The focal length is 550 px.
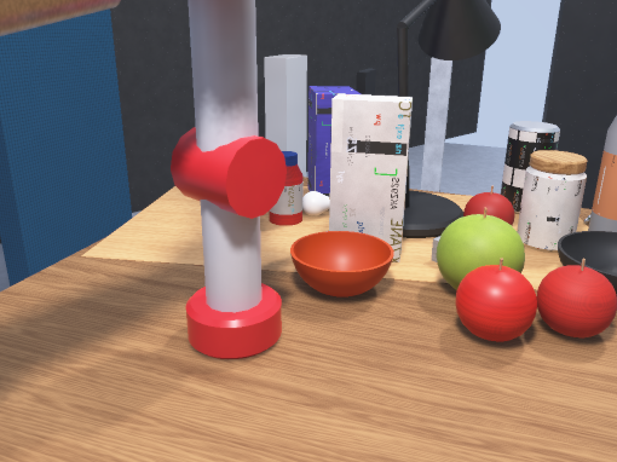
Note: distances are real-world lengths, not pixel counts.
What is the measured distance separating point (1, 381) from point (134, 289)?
6.04 inches

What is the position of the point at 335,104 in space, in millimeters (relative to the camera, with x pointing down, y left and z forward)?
(-129, -28, 558)

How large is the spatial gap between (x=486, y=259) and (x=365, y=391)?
0.17m

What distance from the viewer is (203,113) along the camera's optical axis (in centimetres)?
38.3

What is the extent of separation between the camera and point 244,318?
42.7cm

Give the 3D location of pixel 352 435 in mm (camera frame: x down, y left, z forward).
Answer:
(133, -29, 358)

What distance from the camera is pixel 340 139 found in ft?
1.87

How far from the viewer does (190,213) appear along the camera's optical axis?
75.1 cm

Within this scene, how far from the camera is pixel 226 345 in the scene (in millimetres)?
427

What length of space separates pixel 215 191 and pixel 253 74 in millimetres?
86

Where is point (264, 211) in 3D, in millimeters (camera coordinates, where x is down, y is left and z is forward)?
(-15, 33, 410)

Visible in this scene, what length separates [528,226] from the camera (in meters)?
0.64

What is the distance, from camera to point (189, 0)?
36.4 centimetres

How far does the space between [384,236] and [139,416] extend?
319 mm

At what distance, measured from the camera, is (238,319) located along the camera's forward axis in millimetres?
425

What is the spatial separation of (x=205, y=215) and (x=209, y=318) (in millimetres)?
80

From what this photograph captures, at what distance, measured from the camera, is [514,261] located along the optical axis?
1.629 feet

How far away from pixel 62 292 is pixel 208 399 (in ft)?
0.76
